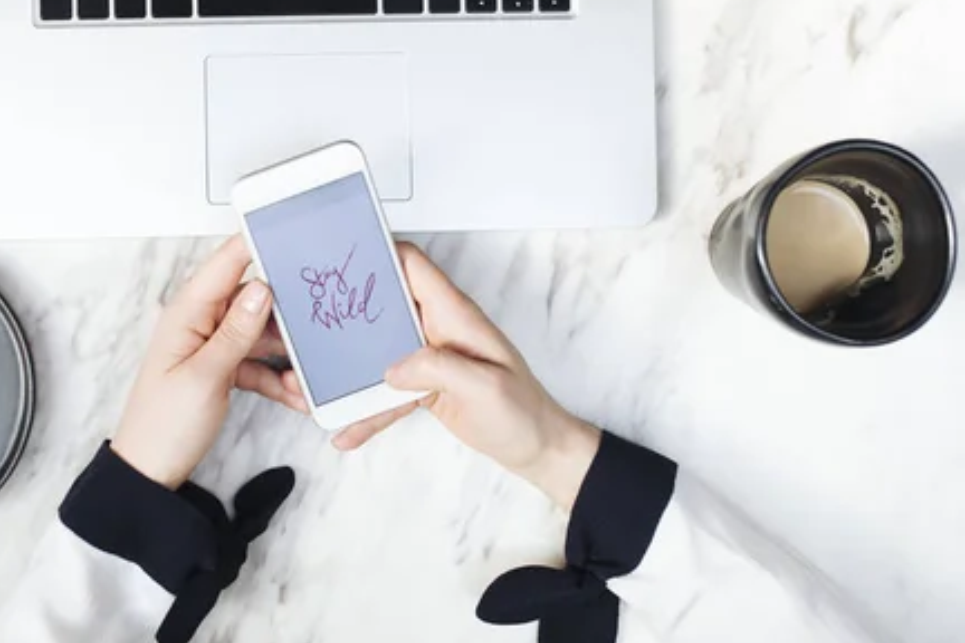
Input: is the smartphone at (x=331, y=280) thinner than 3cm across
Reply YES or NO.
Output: NO
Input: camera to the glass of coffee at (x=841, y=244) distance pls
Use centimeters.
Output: 87.3cm
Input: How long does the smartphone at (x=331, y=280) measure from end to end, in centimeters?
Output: 13.1cm
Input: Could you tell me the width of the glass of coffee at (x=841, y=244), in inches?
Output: 3.9in
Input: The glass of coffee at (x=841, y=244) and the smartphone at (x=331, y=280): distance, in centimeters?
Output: 25.4cm
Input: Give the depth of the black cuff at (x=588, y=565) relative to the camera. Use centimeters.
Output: 87.7cm
